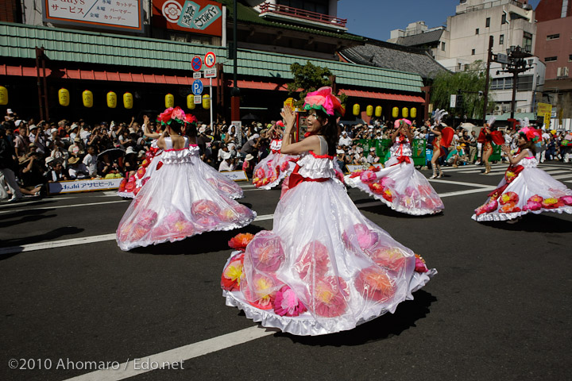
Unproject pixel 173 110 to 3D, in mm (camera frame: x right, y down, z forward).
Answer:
(-1857, -1319, 6652)

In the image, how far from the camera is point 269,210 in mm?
8930

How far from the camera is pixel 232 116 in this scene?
67.8 ft

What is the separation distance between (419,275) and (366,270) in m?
0.65

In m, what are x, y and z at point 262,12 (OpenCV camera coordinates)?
(-1.77, -13.45, 30.36)

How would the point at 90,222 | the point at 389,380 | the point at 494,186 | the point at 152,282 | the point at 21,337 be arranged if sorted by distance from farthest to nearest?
1. the point at 494,186
2. the point at 90,222
3. the point at 152,282
4. the point at 21,337
5. the point at 389,380

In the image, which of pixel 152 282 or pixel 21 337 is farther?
pixel 152 282

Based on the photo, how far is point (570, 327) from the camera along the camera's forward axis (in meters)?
3.72

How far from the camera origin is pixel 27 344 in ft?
11.2

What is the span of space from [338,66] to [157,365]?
27163 mm

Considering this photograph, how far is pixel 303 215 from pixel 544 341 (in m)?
2.36

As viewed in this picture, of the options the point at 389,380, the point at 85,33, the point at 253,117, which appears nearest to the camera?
the point at 389,380

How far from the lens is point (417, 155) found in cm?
1822

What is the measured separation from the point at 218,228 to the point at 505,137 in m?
24.4

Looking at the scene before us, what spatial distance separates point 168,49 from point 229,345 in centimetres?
2110

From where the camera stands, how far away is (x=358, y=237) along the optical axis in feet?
13.1

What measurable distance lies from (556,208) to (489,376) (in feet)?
16.6

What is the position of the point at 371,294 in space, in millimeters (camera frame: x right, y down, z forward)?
(741, 906, 3494)

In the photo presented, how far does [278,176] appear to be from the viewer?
12062 millimetres

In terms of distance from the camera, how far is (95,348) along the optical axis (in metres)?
3.36

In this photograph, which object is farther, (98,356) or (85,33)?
(85,33)

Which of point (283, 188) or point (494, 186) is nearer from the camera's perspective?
point (283, 188)
